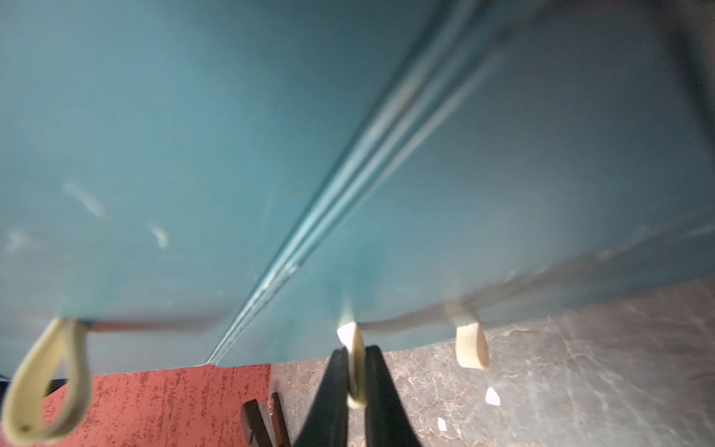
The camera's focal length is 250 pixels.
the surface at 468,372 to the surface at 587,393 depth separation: 51 millimetres.
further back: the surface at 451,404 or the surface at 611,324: The surface at 451,404.
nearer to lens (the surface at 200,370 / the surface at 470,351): The surface at 470,351.
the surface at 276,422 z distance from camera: 440 millimetres.
